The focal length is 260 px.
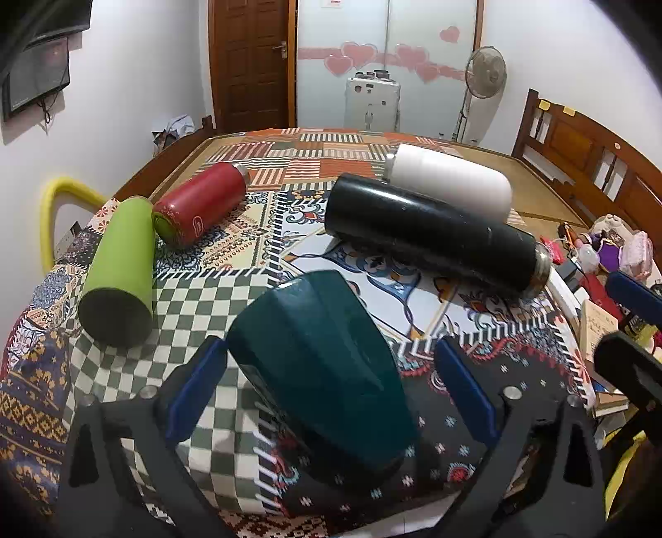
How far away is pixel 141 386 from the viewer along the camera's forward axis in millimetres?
131

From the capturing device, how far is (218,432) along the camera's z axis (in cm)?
11.8

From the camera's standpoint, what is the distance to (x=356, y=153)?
926 millimetres

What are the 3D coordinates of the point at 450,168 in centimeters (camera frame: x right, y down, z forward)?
(11.7, -9.6, 21.7)

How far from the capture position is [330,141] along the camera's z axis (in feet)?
3.354

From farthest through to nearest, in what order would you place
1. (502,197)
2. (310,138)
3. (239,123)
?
1. (239,123)
2. (310,138)
3. (502,197)

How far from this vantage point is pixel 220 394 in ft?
0.450

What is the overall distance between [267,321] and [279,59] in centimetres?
272.1

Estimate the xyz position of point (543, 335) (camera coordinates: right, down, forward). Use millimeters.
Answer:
(196, 63, 168)

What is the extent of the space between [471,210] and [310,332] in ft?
0.670

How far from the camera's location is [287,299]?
97mm

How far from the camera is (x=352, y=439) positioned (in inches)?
3.21

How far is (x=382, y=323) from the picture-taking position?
0.181 metres

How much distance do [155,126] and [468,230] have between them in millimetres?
2087

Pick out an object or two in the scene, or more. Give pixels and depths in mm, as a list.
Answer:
- white flask [451,186]: 216 mm
- patchwork cloth [215,298]: 196 mm
- green flask [120,269]: 139 mm
- red flask [203,203]: 230 mm
- teal cup [323,373]: 86 mm
- black flask [430,234]: 187 mm

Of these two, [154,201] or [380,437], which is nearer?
[380,437]

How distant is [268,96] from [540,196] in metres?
2.480

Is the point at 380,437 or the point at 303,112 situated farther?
the point at 303,112
